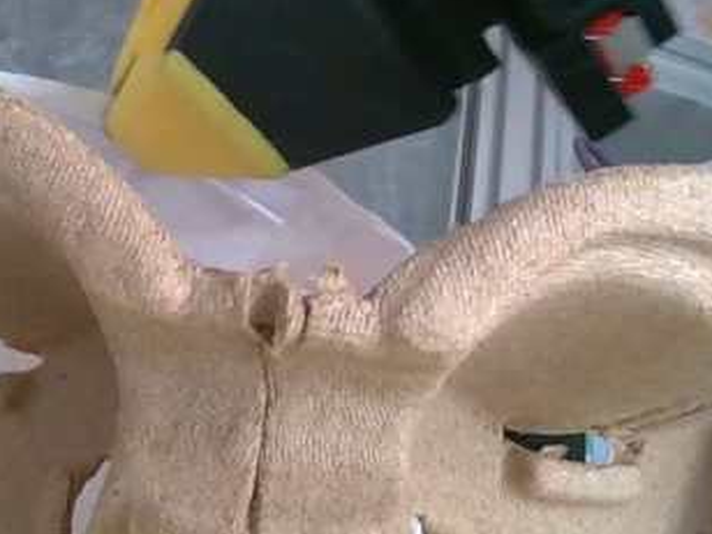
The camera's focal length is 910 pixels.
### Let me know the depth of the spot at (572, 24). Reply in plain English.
I'd estimate 148 mm.

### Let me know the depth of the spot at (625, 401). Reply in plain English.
I'd estimate 106 mm.

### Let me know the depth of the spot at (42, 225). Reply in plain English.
I'd estimate 76 mm.

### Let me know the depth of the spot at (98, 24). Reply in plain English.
I'd estimate 567 mm.

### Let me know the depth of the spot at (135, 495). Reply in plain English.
I'd estimate 75 mm.

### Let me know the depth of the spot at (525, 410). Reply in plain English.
I'd estimate 111 mm.

